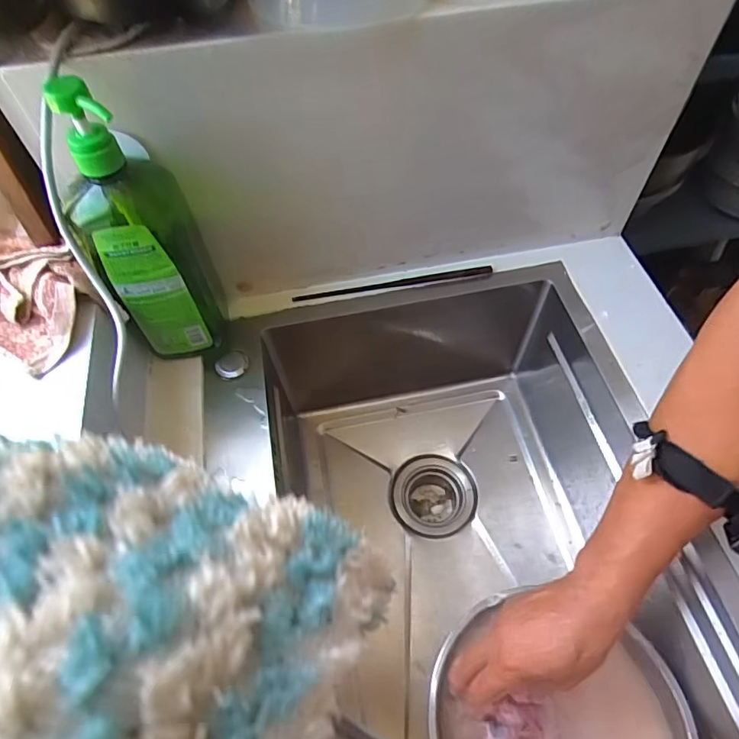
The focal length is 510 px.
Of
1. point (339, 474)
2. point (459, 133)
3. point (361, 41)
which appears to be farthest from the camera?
point (339, 474)

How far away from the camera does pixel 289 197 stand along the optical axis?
529 millimetres

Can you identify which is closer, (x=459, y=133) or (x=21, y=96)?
(x=21, y=96)

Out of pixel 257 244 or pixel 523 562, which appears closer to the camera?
pixel 257 244

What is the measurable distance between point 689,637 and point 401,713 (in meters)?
0.31

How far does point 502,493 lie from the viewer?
2.259 ft

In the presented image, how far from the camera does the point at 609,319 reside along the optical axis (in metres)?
0.59

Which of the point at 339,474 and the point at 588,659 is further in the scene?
the point at 339,474

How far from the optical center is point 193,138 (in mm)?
450

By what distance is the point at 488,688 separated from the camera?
1.434 ft

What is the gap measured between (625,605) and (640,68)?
480 mm

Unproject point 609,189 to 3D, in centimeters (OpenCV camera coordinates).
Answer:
(27.9, -20.9, 58.8)

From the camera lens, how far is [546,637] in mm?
422

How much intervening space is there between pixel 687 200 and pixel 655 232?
0.09 meters

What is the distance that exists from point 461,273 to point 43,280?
1.440 feet

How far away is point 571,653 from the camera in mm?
414

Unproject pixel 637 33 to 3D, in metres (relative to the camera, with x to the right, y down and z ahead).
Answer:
(0.237, -0.297, 0.448)

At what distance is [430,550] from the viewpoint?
65.5cm

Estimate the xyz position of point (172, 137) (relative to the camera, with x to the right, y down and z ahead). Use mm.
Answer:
(-173, -205, 446)

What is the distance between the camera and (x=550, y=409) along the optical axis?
2.441ft

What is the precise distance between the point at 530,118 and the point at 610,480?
1.279 ft

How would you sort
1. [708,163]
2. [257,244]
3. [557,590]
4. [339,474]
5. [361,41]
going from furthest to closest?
[708,163] → [339,474] → [257,244] → [557,590] → [361,41]

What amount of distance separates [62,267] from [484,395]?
56.0cm
